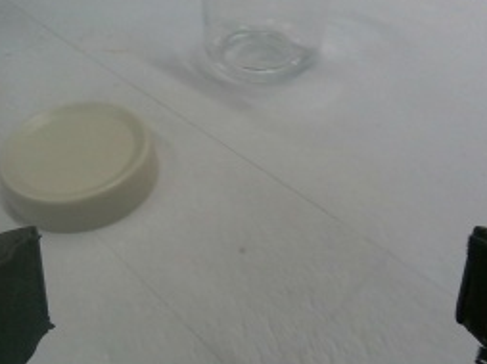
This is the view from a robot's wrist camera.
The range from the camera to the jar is 328 mm.
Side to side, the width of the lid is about 79 mm.
